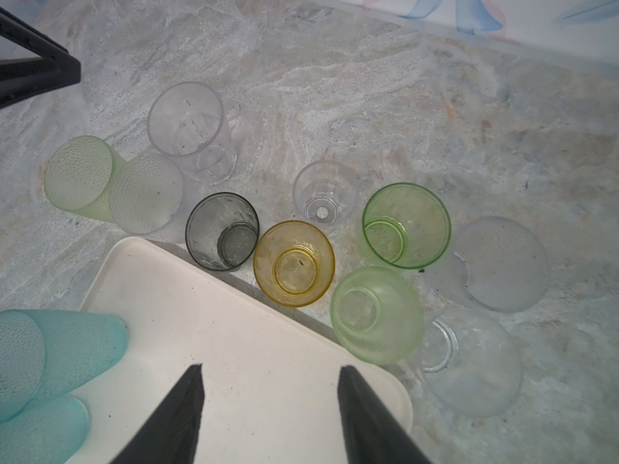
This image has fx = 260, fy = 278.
Question: Tell me the distance from the camera to the tray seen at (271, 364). Answer in a sentence.
Answer: I'd estimate 28.8 centimetres.

Question: Please estimate how far the frosted tumbler seen at (34, 353) lies ahead of the gripper tips along its pointing axis. Tell me briefly.
Answer: 8.3 centimetres forward.

Question: Homework: in the wrist camera image, how far above or below the gripper axis is the teal tumbler seen at (44, 435)? Tell me briefly.
Answer: 18.8 centimetres down relative to the gripper axis.

Question: Along the direction of approach, how far does the teal tumbler seen at (44, 435) lie ahead of the tips? Tell me briefly.
Answer: Still 8.0 centimetres.

Question: How far is the tray laterally from where the fingertips are? Tell me briefly.
Answer: 0.3 centimetres right or so.

